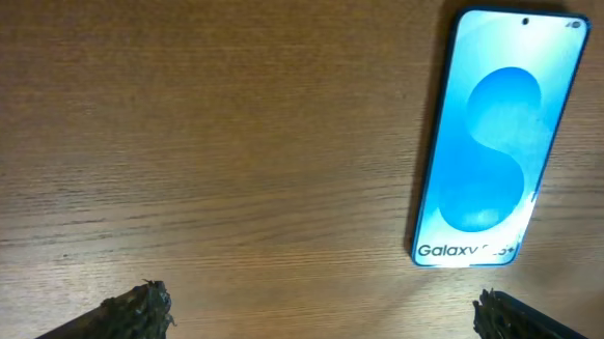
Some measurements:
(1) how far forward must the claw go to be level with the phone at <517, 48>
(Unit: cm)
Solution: 12.2 cm
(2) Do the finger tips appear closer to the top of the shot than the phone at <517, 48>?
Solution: no
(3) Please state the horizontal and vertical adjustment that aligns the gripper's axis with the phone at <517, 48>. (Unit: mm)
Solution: 101 mm to the right / 60 mm up
